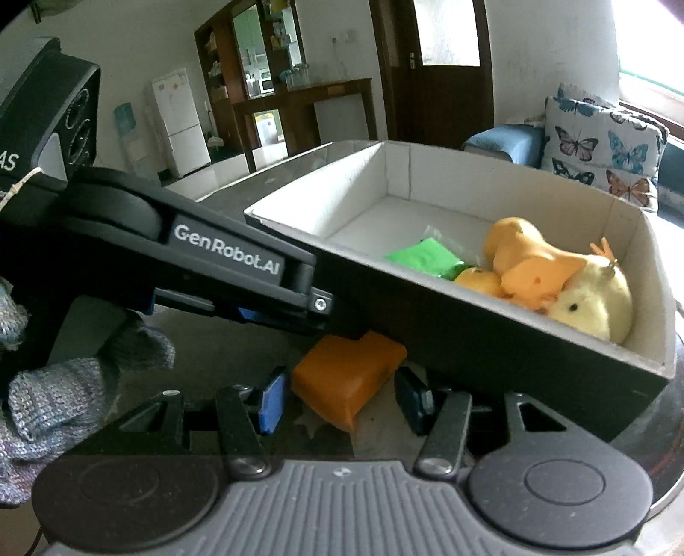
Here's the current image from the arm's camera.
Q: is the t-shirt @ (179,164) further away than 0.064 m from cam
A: not visible
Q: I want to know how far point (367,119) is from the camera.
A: 2.232 m
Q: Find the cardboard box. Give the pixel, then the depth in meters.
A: (448,308), 0.137 m
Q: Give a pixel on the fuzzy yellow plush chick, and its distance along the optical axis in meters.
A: (589,300), 0.136 m
